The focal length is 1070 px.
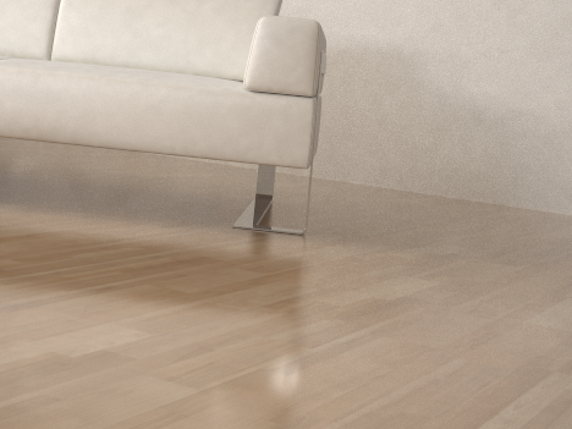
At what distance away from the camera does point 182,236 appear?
9.04 feet

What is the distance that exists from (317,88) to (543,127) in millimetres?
1669

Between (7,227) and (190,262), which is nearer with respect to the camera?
(190,262)

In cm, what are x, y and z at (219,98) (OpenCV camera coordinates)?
(-17, -30, 282)

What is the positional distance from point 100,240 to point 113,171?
64.2 inches

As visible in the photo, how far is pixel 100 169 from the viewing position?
4.22 m

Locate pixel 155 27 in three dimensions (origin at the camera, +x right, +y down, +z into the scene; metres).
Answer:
(-0.42, -0.59, 3.42)

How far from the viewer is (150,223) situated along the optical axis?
9.60 ft

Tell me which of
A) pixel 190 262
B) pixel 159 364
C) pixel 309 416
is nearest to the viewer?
pixel 309 416

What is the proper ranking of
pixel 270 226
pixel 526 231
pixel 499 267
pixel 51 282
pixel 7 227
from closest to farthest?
1. pixel 51 282
2. pixel 7 227
3. pixel 499 267
4. pixel 270 226
5. pixel 526 231

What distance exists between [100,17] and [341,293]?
1597 mm

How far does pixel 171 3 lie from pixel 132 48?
195mm

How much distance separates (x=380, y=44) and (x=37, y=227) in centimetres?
232

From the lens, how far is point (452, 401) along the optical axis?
156 cm

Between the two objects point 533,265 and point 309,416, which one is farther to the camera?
point 533,265

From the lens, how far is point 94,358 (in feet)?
5.18

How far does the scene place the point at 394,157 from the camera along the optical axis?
4608mm

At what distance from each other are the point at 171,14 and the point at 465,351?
190cm

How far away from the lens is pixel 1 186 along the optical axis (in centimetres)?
338

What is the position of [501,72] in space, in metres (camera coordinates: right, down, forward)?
(0.88, -0.57, 4.36)

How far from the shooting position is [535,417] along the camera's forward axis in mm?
1528

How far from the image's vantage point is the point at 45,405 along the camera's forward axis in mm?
1357

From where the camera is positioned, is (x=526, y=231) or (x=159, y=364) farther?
(x=526, y=231)
